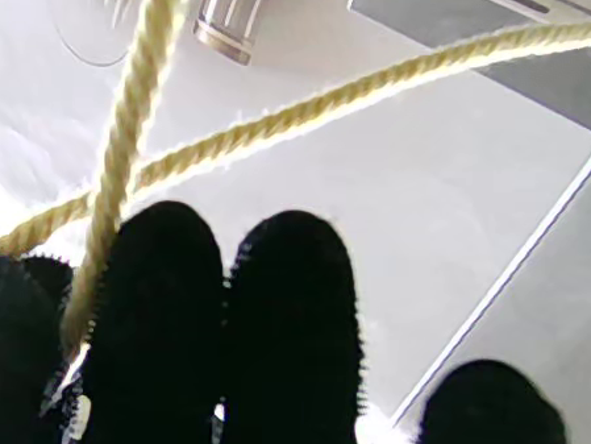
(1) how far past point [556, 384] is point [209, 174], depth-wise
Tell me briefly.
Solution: 10.2 centimeters, approximately.
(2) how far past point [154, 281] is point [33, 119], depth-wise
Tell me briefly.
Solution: 70.3 centimeters, approximately.
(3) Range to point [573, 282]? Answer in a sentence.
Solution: Its depth is about 52.4 centimeters.
